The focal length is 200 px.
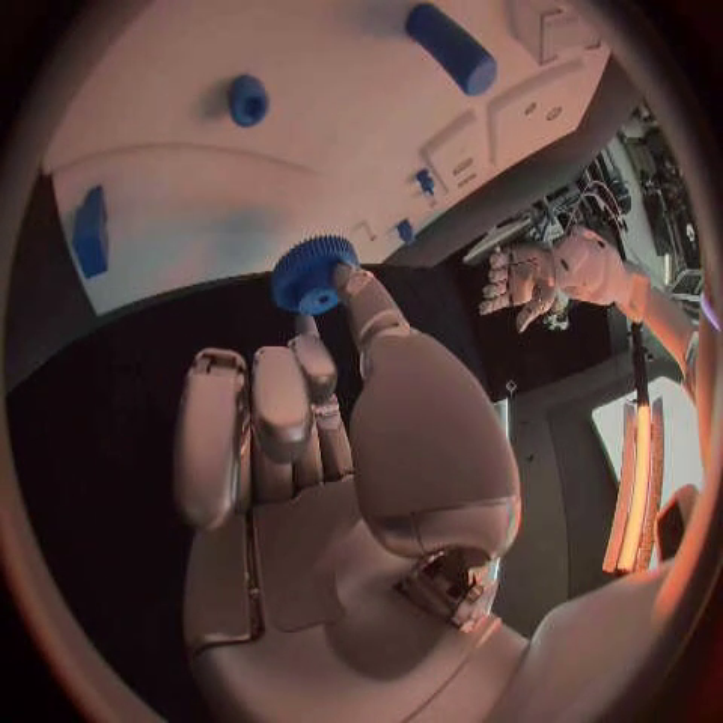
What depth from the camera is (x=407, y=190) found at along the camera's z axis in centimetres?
18.0

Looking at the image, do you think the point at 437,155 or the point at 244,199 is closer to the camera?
the point at 244,199

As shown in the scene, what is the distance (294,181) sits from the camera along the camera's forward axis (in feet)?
0.35

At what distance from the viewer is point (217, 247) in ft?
0.38

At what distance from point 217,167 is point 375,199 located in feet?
0.48

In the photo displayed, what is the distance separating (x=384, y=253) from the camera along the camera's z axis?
328 mm

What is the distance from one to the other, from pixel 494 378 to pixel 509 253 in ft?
8.86

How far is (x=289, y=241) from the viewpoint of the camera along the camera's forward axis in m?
0.17

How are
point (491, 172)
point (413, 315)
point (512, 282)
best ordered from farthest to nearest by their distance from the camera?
1. point (413, 315)
2. point (512, 282)
3. point (491, 172)

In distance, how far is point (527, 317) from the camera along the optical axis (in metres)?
0.23

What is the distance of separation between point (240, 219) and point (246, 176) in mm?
31

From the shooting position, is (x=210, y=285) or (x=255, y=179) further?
(x=210, y=285)

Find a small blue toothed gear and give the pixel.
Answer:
[312,273]

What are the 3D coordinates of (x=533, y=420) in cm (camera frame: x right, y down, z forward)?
(203.6, 56.3, 174.0)

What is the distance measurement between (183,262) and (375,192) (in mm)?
166

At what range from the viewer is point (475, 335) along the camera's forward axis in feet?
7.66

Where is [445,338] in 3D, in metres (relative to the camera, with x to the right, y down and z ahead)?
(0.678, -0.133, 1.457)

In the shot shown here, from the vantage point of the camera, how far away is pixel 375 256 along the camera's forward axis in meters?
0.32
